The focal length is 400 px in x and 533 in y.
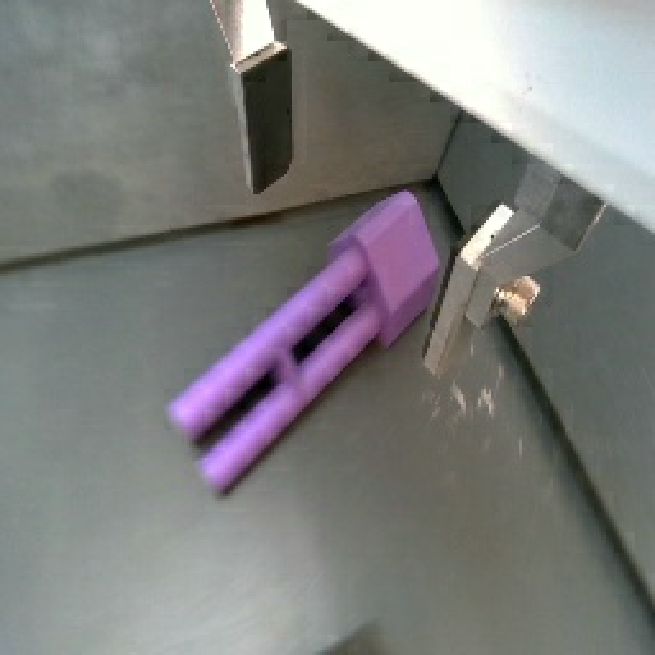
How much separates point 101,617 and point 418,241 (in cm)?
20.3

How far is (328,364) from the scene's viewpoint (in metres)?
0.21

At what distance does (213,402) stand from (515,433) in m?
0.16

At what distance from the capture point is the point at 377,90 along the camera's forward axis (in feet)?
0.92

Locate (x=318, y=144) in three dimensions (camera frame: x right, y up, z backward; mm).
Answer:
(-1, 97, -278)

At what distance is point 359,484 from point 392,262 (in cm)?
8.8

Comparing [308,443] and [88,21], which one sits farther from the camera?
[88,21]

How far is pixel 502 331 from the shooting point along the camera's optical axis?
24.2cm

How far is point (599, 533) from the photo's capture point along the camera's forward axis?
0.614 ft

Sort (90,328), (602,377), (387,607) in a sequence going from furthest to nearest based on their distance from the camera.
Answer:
(90,328) > (602,377) > (387,607)

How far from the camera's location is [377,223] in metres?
0.21

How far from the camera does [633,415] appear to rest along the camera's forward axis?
18.2 centimetres

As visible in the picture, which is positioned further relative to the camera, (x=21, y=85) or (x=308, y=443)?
(x=21, y=85)

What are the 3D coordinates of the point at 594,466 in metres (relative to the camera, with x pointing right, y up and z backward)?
(0.130, -0.049, -0.188)

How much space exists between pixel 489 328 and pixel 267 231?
0.15 m

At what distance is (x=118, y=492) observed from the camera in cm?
19.5

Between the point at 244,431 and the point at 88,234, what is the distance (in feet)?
0.53

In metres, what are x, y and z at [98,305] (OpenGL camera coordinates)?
(-0.139, 0.012, -0.251)

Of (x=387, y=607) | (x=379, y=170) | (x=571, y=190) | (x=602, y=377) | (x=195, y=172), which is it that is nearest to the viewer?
(x=571, y=190)

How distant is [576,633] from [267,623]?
13.2cm

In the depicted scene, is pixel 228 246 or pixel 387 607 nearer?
pixel 387 607

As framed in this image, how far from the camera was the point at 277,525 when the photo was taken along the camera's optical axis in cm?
18.9

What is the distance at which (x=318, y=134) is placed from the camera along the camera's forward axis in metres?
0.28
